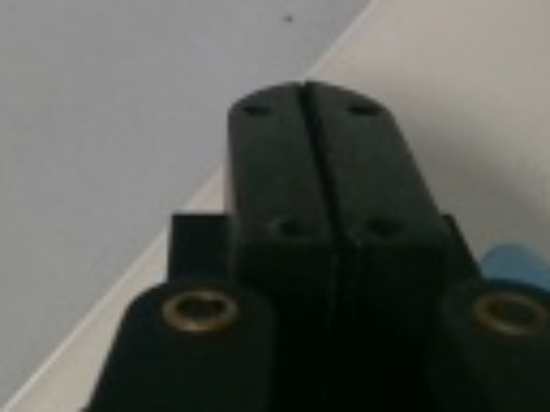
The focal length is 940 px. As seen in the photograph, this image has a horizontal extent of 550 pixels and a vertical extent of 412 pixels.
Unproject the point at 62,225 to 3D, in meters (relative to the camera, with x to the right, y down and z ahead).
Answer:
(-0.035, 0.003, 0.152)

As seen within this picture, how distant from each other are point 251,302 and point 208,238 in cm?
1.7

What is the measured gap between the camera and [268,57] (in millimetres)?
150

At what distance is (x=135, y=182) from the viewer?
15.1cm

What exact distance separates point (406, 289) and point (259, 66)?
81 millimetres

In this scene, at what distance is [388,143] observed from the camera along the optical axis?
0.09 metres

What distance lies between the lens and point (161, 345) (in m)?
0.07

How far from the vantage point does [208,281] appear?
0.241ft

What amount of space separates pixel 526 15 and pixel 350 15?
4.0cm

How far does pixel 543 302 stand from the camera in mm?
73

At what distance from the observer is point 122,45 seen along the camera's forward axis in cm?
15.6

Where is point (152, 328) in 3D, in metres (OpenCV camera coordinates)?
(-0.009, 0.009, 0.068)

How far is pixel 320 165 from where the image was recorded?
0.280 feet

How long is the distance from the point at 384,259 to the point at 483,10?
5.3 centimetres

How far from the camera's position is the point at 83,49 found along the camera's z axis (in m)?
0.16

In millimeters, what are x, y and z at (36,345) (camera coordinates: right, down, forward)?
(-38, 22, 149)
